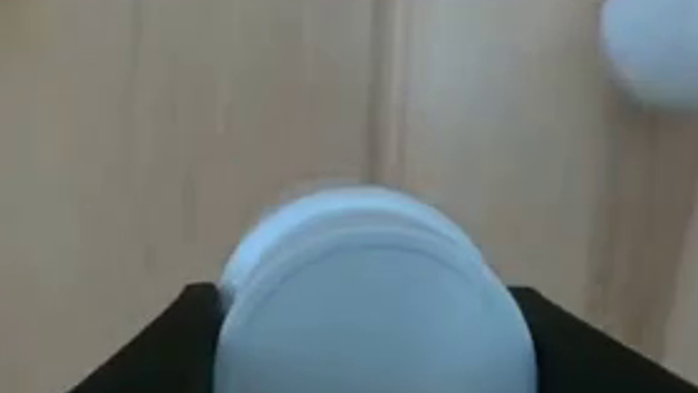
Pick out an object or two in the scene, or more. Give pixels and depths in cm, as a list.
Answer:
- sixth bottle [374,361]: 8.8 cm

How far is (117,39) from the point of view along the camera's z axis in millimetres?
206

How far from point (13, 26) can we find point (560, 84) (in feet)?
0.467

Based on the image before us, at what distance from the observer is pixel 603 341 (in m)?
0.090

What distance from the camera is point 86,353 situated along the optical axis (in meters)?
0.211

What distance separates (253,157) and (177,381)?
138 millimetres

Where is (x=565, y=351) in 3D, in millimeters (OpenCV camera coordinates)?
(22, 16, 87)

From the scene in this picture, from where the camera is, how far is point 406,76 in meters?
0.212

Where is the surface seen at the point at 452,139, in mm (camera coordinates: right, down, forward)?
(26, -15, 214)

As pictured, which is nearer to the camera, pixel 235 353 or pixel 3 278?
pixel 235 353

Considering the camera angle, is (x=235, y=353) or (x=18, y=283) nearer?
(x=235, y=353)

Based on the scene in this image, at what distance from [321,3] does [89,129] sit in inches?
2.69

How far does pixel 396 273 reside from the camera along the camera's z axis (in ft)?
0.289

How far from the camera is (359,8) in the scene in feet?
0.689

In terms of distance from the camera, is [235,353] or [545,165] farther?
[545,165]

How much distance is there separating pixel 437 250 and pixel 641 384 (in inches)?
0.93

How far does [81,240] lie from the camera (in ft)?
0.685

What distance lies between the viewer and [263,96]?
0.210 metres
